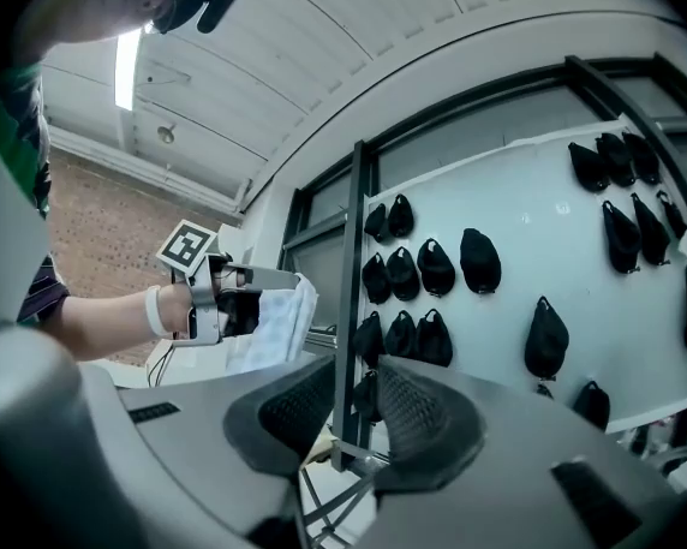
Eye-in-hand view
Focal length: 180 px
- Guess how far the spot at pixel (393, 255) is from the lens.
[A] 35 in
[B] 16 in
- [A] 35 in
- Guess how far the spot at pixel (211, 262) is from the lens.
[A] 8 in
[B] 17 in
[C] 4 in
[D] 2 in
- [A] 8 in
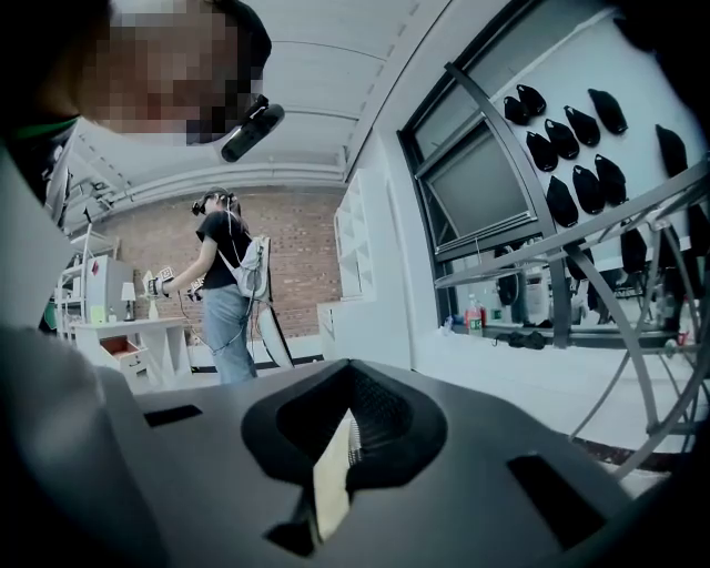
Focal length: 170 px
- Guess how far the spot at pixel (379, 300) is from the lens.
[A] 106 in
[B] 23 in
[C] 10 in
[D] 49 in
- [D] 49 in
- Guess how far the spot at pixel (295, 149) is from the lens.
[A] 147 in
[B] 40 in
[C] 77 in
[D] 282 in
- [C] 77 in
